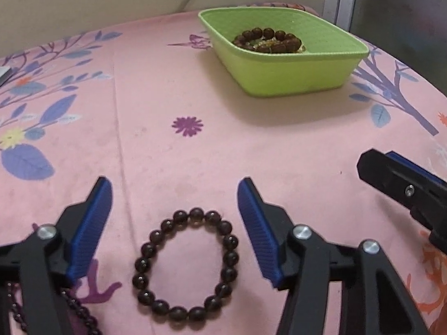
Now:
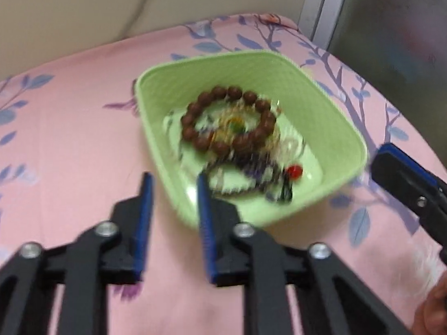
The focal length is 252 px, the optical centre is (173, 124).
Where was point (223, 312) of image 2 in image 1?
[274, 148]
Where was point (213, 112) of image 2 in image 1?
[254, 43]
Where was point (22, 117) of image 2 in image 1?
[97, 52]
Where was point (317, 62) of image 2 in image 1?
hidden
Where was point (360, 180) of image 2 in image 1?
[375, 91]
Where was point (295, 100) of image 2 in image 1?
[314, 38]
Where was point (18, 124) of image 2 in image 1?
[93, 55]
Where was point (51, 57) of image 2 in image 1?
[121, 20]
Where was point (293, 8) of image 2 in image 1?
[316, 3]
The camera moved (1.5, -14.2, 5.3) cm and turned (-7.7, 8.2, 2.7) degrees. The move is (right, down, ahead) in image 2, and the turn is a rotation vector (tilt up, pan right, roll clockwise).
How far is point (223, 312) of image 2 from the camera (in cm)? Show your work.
In image 1: (274, 148)
Lens distortion: too large to triangulate
Estimated depth ≈ 13.8 cm
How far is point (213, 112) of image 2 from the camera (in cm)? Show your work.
In image 1: (254, 43)
Lens distortion: too large to triangulate
Estimated depth ≈ 25.4 cm
